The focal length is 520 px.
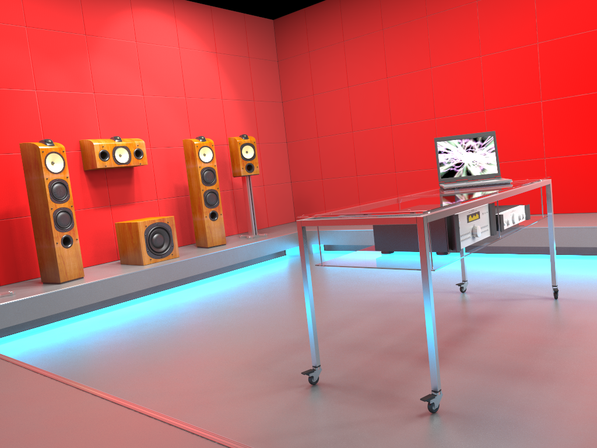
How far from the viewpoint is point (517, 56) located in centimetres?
461

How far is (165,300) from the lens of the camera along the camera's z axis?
3.97 metres

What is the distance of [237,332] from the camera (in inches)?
116

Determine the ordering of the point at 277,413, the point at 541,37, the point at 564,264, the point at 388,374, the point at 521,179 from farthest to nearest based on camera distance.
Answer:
the point at 541,37 > the point at 564,264 > the point at 521,179 > the point at 388,374 > the point at 277,413

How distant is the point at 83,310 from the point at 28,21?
2.35 m

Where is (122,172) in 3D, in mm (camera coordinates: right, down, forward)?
(-1616, -469, 4754)

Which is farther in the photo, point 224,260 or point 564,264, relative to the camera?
point 224,260

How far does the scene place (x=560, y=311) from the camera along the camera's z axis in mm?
2695

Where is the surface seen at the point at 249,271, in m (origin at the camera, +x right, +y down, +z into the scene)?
(-0.45, 0.44, 4.82)

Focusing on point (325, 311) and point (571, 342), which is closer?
point (571, 342)

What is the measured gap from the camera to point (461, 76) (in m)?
4.96

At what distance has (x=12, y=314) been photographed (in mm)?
3276

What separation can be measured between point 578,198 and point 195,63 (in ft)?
12.8

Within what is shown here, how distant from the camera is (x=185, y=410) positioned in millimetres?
2000

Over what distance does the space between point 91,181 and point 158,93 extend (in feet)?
3.74

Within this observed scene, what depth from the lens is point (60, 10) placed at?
4342 mm

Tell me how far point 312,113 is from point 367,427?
16.0ft

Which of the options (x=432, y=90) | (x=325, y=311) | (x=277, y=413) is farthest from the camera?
(x=432, y=90)

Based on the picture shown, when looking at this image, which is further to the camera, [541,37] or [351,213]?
[541,37]

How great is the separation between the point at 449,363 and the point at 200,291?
2433 mm

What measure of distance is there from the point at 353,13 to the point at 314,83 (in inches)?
35.0

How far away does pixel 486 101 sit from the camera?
4844mm

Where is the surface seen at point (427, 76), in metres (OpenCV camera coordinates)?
(1.29, -1.48, 5.18)
